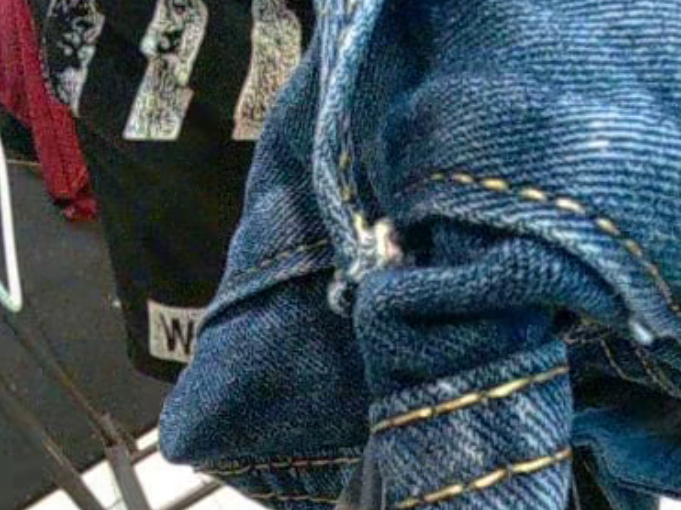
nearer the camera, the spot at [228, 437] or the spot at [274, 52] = spot at [228, 437]
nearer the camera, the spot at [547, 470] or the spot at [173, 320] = spot at [547, 470]
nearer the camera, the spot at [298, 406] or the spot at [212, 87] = spot at [298, 406]
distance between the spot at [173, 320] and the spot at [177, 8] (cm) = 26.5
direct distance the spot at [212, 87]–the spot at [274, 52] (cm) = 5.1
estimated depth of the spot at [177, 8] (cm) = 50.2
